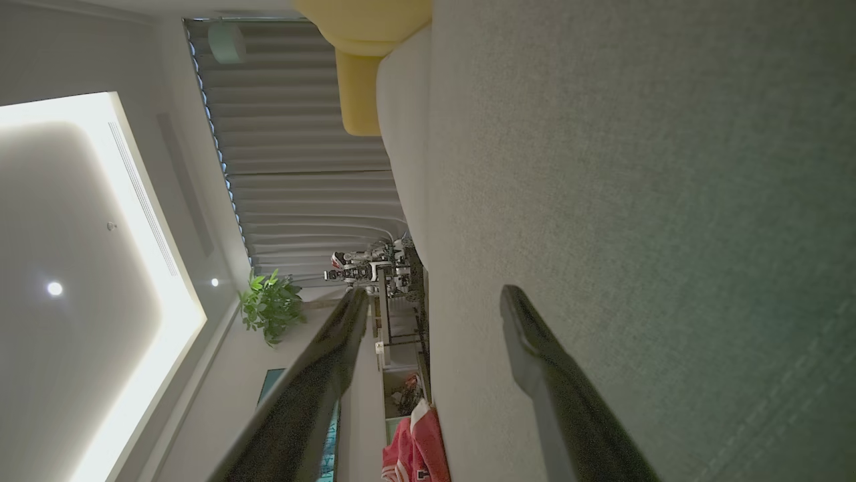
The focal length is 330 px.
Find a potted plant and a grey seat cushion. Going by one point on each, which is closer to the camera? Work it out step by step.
Potted plant: at (271, 303), depth ≈ 363.3 cm
Grey seat cushion: at (640, 171), depth ≈ 11.7 cm
Compare the depths: 11.7 < 363.3
Closer to the camera: grey seat cushion
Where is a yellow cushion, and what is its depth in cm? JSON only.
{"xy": [355, 67], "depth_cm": 251.6}
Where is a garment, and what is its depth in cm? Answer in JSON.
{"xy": [414, 456], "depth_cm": 50.4}
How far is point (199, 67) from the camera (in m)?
3.140
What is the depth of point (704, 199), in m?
0.100
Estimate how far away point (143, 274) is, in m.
2.825
